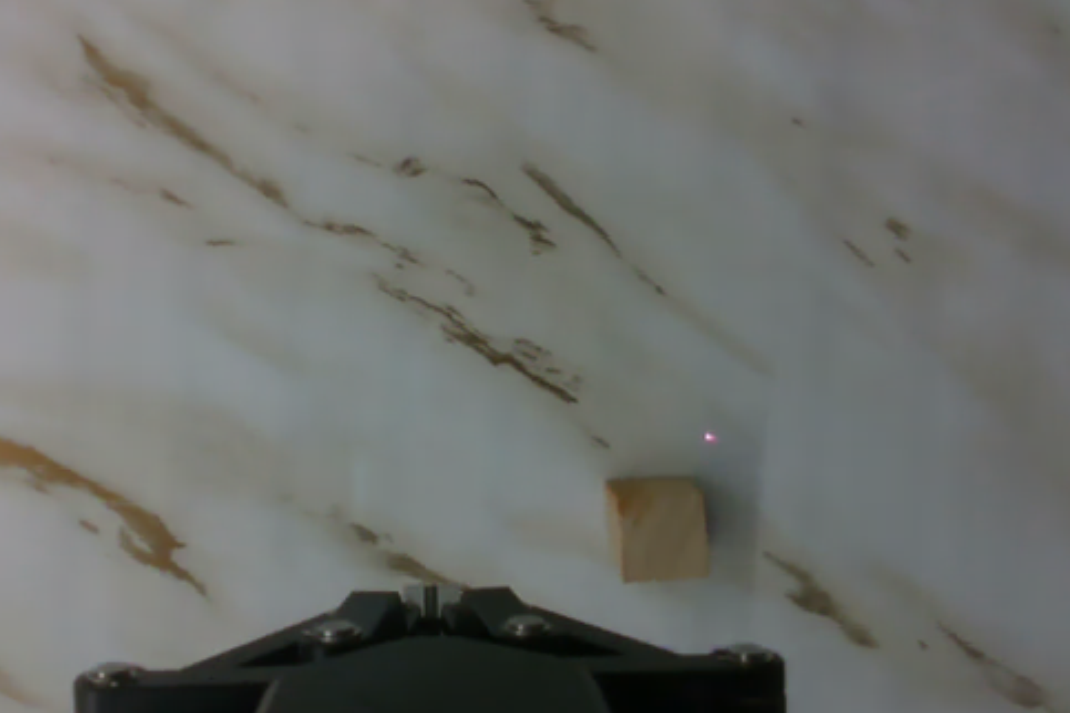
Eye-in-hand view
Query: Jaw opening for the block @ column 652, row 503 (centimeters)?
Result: 3 centimeters wide.
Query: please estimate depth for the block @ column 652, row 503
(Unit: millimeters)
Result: The block @ column 652, row 503 sits about 356 millimeters away.
